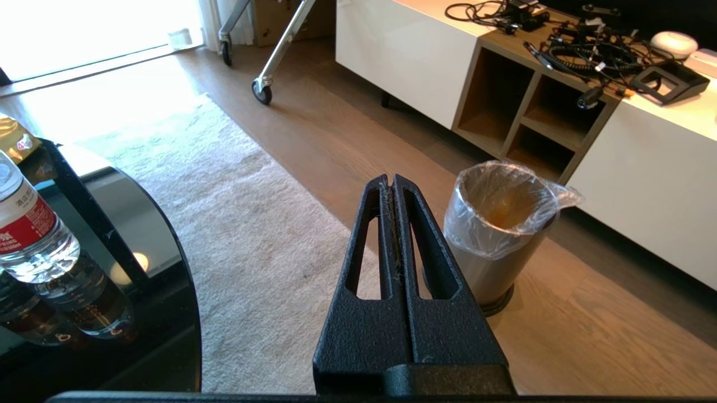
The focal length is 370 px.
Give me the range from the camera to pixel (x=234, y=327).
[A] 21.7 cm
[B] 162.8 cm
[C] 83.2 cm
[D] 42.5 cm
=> [C]
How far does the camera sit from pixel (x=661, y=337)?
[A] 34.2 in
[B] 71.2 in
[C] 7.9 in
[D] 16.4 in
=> [A]
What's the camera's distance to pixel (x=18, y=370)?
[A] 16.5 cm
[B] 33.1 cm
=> [B]
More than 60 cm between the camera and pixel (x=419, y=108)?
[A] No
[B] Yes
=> [B]
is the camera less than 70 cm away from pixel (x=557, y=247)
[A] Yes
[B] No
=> [B]
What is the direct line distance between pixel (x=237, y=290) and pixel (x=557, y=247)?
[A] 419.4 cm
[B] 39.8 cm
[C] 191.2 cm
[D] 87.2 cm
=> [D]
